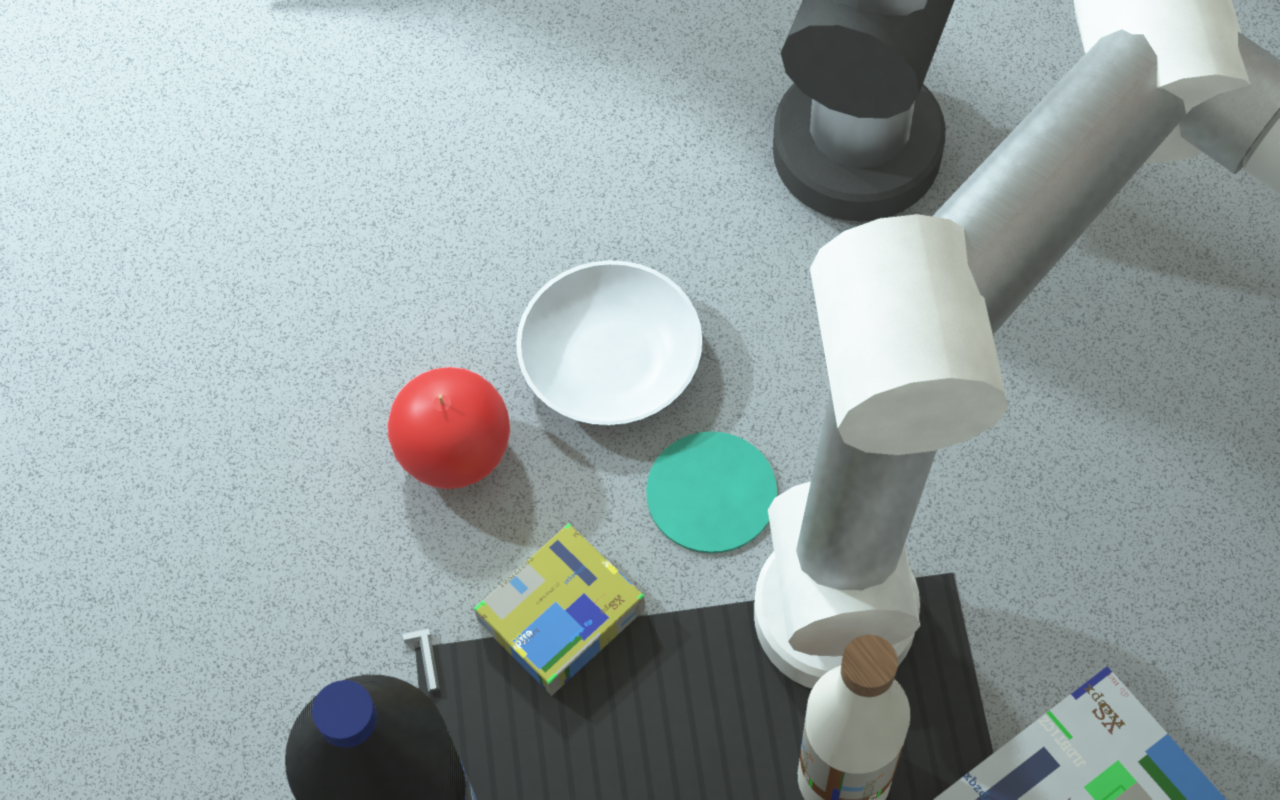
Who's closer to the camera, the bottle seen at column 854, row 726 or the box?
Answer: The bottle.
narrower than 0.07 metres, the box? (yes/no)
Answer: No.
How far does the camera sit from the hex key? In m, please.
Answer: 1.30 metres.
